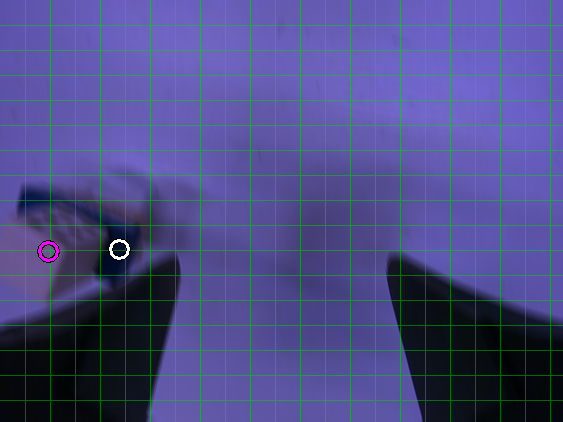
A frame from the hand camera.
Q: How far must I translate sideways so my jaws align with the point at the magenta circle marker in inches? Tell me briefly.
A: 3.7 inches to the left, approximately.
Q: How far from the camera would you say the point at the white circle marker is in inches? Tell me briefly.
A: Looks like 6.6 inches.
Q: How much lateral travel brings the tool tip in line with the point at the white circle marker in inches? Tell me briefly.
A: Looks like 3.2 inches to the left.
